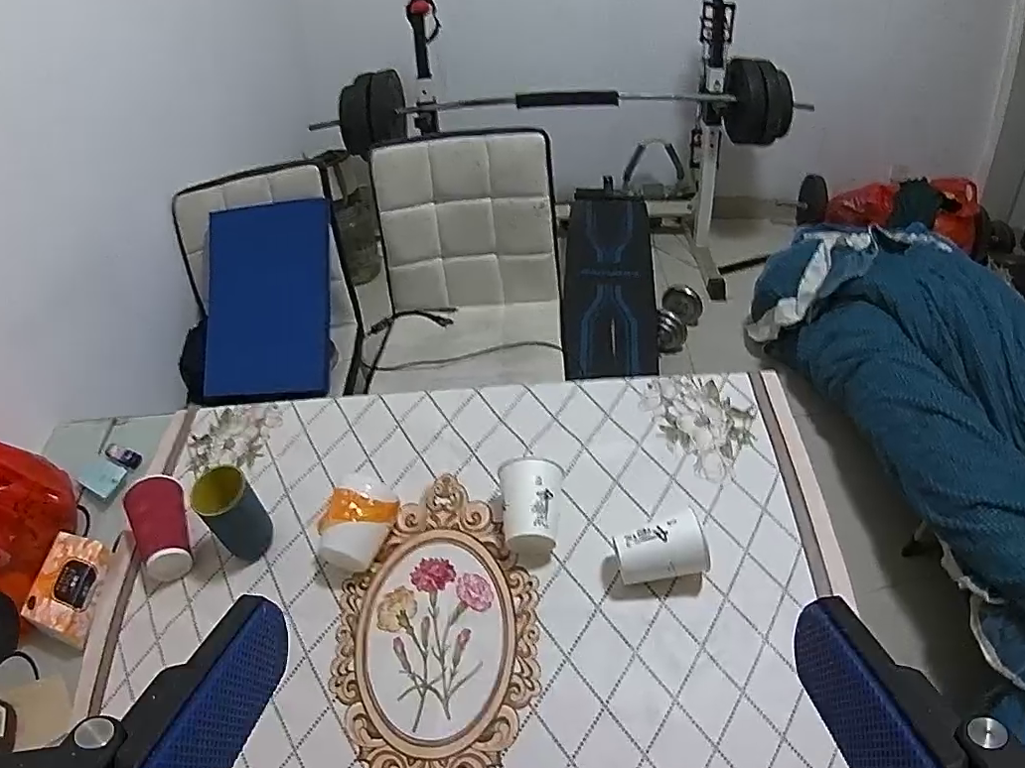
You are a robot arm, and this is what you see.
The estimated depth of the red paper cup located at 158,523 from the camera is 62.9 cm.
By my estimate, the dark teal cup located at 232,510 is 60.3 cm from the camera.
distance from the orange-and-white cup located at 357,526 to the dark teal cup located at 232,510 is roughly 14.3 cm
The longest visible dimension of the white cup located at 658,545 is 9.5 cm.
